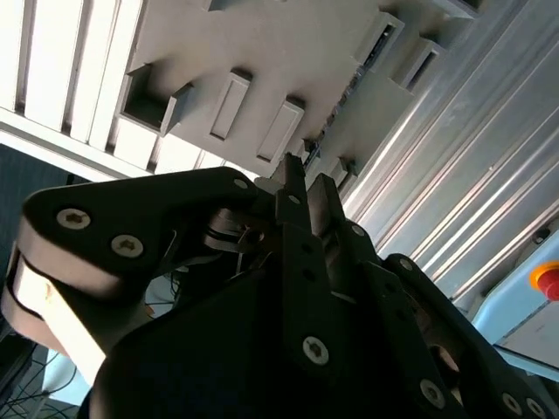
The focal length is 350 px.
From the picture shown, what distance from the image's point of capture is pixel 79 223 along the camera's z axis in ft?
0.240

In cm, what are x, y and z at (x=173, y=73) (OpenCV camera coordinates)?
(-8.3, -10.5, 27.1)

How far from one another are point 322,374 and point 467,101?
28.5 cm

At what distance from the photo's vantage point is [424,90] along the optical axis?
0.902ft

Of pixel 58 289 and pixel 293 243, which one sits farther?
pixel 293 243

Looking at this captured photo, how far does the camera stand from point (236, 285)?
8.2 centimetres

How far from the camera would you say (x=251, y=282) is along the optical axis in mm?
85

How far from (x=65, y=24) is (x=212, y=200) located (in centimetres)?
25.1

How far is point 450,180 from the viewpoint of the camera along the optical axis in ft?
1.036

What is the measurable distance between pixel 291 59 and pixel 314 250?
0.206 meters

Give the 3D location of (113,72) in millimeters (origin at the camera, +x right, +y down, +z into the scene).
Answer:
(-133, -109, 277)

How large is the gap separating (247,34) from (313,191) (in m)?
0.154

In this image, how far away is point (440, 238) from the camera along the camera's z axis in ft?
1.149

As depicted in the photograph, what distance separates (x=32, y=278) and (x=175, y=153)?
254 mm

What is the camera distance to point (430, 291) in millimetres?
116

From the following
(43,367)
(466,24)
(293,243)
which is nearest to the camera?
(293,243)

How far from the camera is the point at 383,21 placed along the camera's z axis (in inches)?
8.93

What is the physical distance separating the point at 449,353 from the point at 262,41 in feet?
0.772

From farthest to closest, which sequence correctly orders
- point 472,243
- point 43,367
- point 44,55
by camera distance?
point 43,367
point 472,243
point 44,55

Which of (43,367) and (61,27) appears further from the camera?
(43,367)

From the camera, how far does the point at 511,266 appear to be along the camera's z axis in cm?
36.2

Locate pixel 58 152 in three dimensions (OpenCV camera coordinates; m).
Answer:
(-0.204, -0.051, 0.319)

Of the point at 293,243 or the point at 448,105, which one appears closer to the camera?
the point at 293,243
